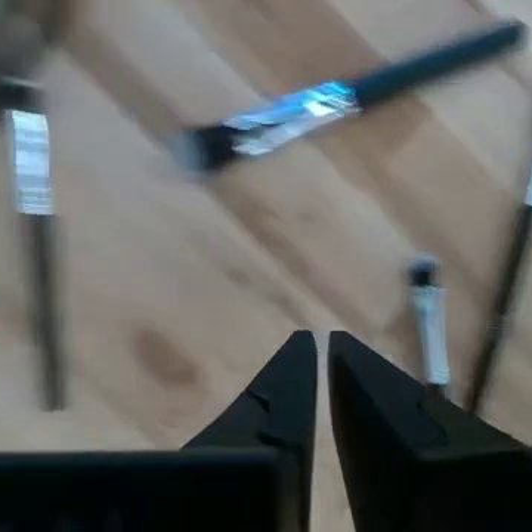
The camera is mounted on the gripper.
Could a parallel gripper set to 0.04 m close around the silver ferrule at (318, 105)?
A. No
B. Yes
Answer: B
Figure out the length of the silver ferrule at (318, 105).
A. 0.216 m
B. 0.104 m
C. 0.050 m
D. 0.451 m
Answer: C
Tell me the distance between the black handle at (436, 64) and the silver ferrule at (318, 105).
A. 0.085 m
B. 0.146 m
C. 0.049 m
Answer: C
